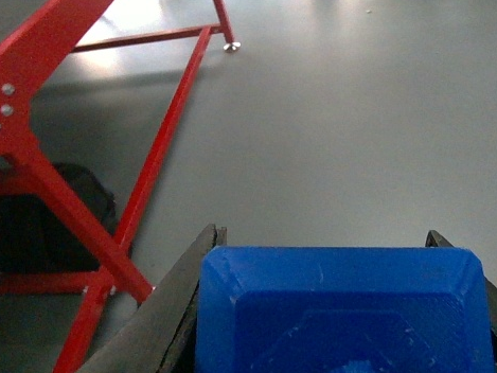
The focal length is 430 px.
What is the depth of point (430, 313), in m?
0.06
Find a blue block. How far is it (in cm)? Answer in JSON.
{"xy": [285, 312], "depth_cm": 6.1}
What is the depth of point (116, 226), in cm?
129.8
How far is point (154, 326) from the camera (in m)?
0.06
